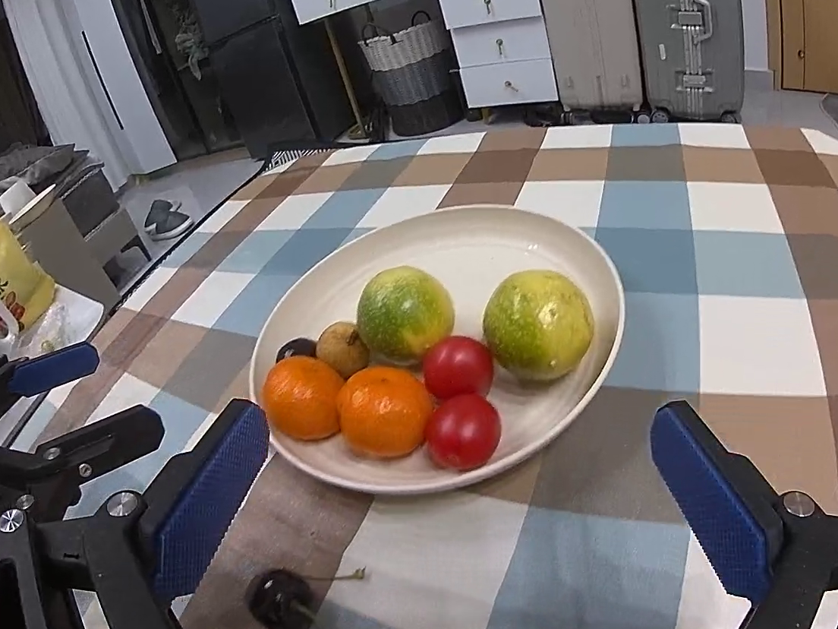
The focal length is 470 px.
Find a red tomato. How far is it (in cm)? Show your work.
Position in the image: (465, 428)
Edges: (428, 423), (499, 439)
Span in the image = √((499 − 428)² + (439 − 423)²) = 73 px
True span ≈ 3.1 cm
Distance = focal length × true span ÷ span in the image = 470 × 3.1 ÷ 73 = 20.0 cm
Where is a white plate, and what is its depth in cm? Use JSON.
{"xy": [465, 246], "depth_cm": 32.1}
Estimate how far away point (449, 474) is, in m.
0.195
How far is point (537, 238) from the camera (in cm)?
29.9
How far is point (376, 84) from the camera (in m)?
1.897
